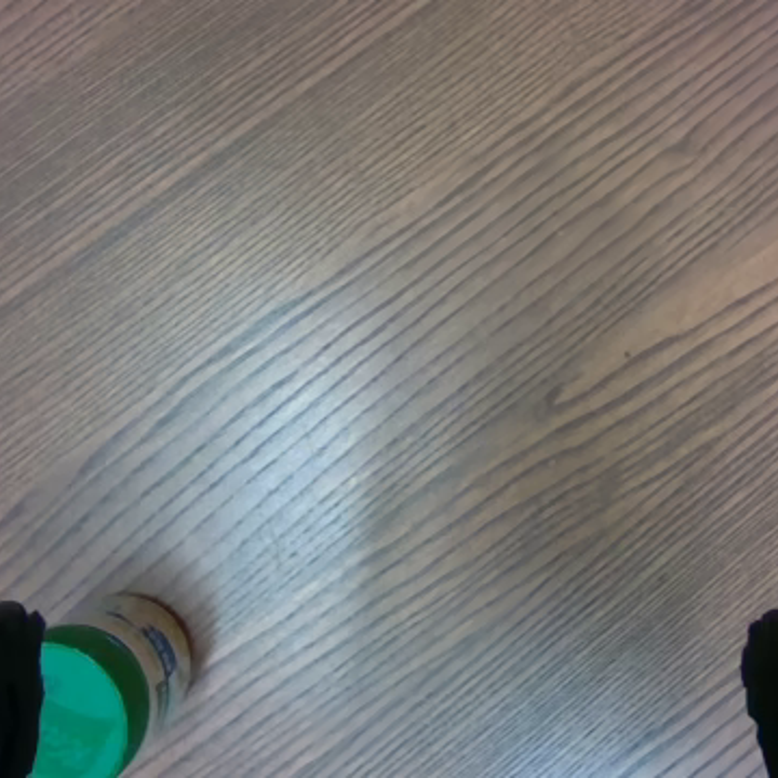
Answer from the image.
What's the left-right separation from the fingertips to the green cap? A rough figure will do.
Left 12 centimetres
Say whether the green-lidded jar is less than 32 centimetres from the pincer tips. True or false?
True
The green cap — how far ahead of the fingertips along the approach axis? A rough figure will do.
11 centimetres
